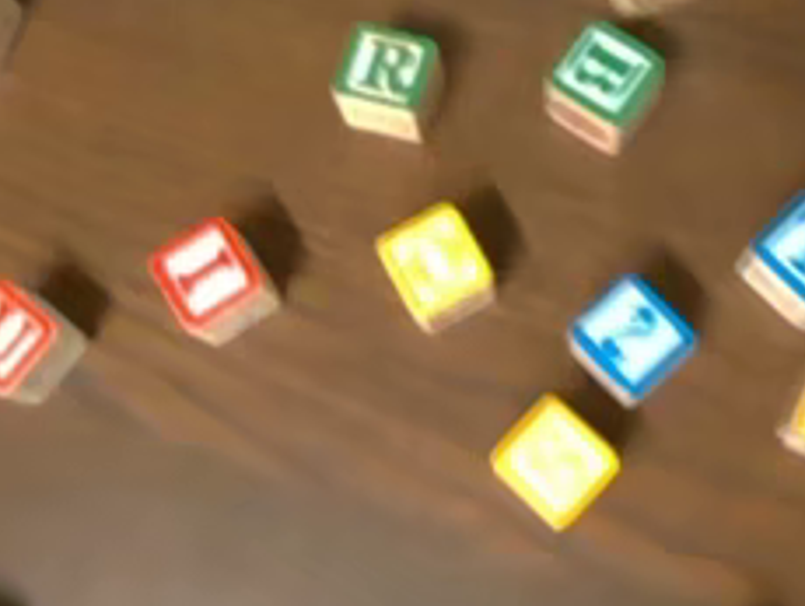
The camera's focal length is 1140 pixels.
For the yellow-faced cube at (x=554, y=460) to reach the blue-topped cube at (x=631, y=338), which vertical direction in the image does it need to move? Up.
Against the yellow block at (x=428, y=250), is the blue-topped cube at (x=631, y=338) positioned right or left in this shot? Right.
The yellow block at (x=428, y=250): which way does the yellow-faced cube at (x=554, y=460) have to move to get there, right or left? Left.
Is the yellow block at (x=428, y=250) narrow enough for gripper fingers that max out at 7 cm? Yep.
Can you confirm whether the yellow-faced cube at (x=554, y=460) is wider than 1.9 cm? Yep.
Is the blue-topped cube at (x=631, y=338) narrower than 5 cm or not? Yep.
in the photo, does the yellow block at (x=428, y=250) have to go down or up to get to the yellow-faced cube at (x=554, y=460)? Down.
